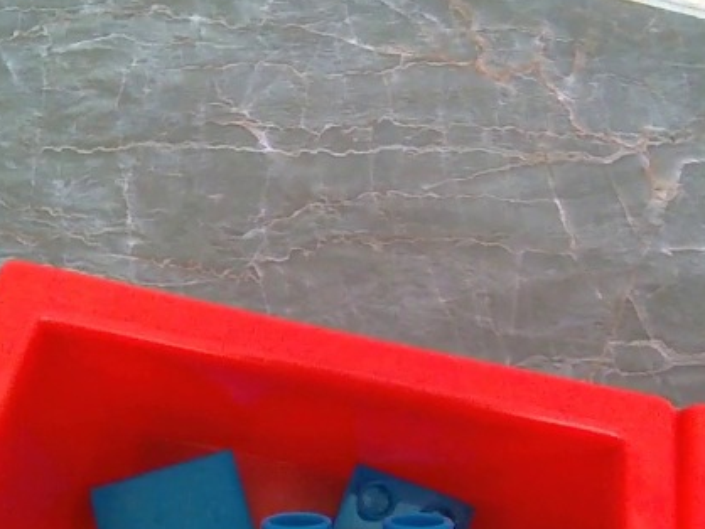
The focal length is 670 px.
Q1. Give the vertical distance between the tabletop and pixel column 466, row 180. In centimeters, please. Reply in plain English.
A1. Pixel column 466, row 180 is 0.0 cm above the tabletop.

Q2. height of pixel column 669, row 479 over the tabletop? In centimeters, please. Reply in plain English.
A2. Measured up from the tabletop, pixel column 669, row 479 is at 7.9 cm.

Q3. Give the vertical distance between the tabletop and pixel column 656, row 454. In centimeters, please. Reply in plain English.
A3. Relative to the tabletop, the height of pixel column 656, row 454 is 7.9 cm.

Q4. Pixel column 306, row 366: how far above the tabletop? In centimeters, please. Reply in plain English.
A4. Pixel column 306, row 366 is 7.8 cm above the tabletop.

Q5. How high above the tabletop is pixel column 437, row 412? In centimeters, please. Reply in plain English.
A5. Relative to the tabletop, the height of pixel column 437, row 412 is 7.5 cm.

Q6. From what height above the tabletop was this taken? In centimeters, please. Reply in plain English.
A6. The camera is 18.3 cm above the tabletop.

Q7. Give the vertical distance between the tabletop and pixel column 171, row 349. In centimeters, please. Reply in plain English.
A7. Measured up from the tabletop, pixel column 171, row 349 is at 7.8 cm.

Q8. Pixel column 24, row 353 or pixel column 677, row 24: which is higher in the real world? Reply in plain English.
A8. The one that's higher is pixel column 24, row 353.

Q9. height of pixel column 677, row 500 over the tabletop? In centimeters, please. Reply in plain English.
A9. Relative to the tabletop, the height of pixel column 677, row 500 is 7.8 cm.

